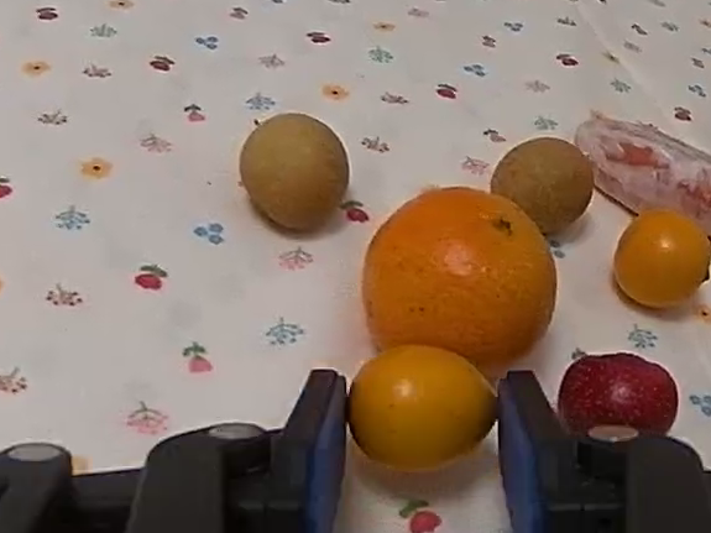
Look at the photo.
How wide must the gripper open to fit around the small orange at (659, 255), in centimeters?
approx. 2.5 centimeters
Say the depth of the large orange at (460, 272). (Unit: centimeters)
approx. 18.1 centimeters
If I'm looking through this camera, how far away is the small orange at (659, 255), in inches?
approx. 8.9 inches
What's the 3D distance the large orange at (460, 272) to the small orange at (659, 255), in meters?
approx. 0.068 meters
